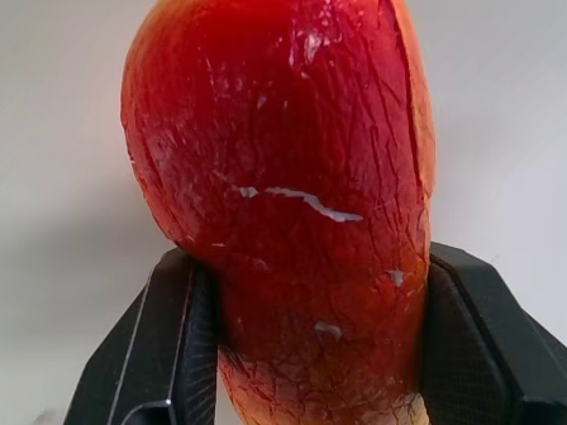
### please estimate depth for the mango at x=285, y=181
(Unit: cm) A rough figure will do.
6 cm

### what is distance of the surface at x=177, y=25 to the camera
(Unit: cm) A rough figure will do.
6 cm

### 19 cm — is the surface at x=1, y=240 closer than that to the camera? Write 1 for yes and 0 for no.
1

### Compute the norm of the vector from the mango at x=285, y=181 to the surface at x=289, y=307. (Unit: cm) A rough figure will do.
2 cm

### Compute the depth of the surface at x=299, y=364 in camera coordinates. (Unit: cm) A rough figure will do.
8 cm

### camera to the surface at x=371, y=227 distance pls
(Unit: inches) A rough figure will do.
3 in

